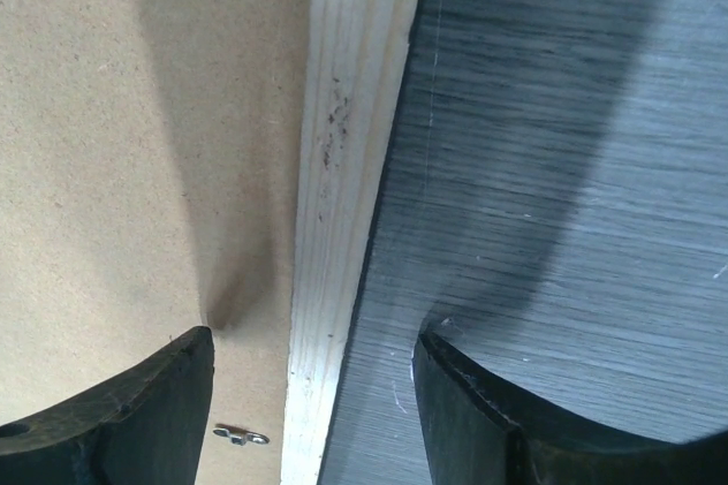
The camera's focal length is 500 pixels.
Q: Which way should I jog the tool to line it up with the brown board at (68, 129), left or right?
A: left
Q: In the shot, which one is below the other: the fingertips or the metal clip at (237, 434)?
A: the metal clip at (237, 434)
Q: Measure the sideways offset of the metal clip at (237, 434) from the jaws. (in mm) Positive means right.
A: -32
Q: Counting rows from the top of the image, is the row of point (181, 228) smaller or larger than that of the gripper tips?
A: smaller
